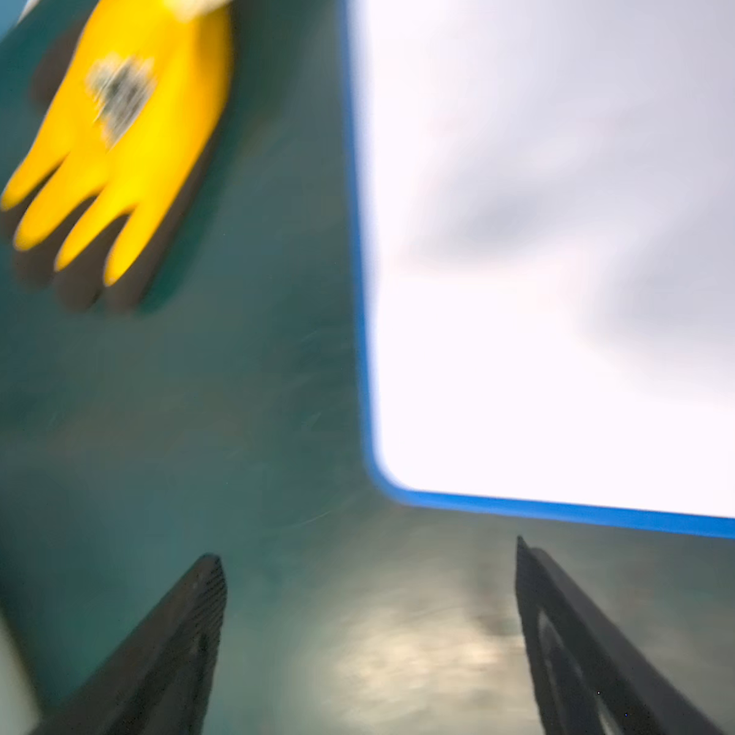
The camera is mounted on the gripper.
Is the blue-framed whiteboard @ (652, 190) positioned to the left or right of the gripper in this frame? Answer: Right
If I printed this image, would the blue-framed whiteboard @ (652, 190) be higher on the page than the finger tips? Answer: Yes
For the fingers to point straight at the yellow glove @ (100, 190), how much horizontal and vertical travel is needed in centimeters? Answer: 13.7 cm left, 6.1 cm up
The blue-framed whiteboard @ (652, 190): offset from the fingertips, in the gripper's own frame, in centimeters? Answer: 9.9 cm right, 7.0 cm up, 8.7 cm forward
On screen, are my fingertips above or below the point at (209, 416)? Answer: Below
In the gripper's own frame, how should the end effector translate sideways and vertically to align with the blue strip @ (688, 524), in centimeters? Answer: 11.0 cm right, 2.3 cm down
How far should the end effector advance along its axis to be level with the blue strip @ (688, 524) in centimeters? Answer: Around 3.8 cm
